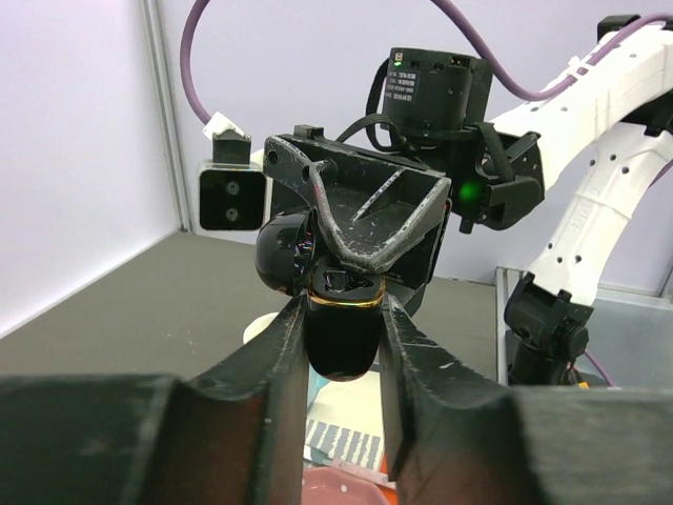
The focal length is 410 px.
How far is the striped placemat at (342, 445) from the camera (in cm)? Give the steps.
Physical span: about 3.5 cm
Endpoints: (340, 457), (347, 428)
Span in the image = sqrt((347 - 340)^2 + (457 - 428)^2) = 30 px
Distance from the camera = focal length * physical span / span in the image = 410 * 3.5 / 30 = 47.8 cm
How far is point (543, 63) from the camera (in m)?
0.647
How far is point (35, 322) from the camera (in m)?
0.647
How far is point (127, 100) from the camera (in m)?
0.798
